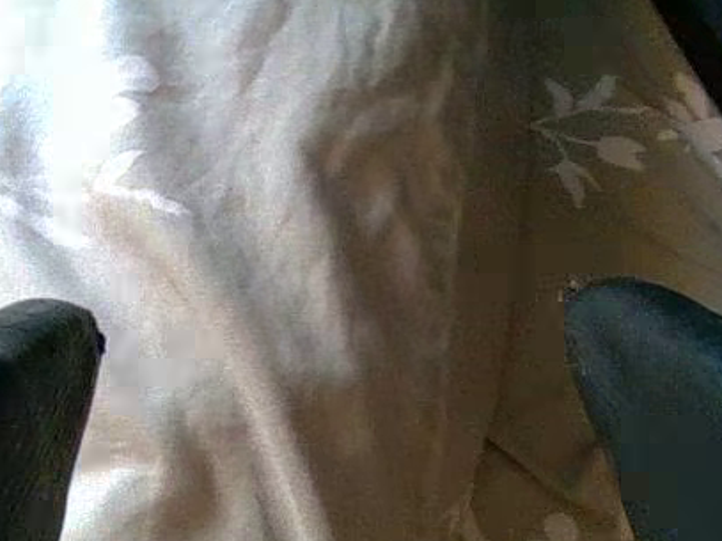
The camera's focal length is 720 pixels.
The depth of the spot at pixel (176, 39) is 23.3 cm.
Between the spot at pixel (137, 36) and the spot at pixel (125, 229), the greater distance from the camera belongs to the spot at pixel (137, 36).
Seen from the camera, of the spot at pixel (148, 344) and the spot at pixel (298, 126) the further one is the spot at pixel (298, 126).
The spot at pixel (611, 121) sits 37.3 cm from the camera.
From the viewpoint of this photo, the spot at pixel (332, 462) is 16.5 cm away.
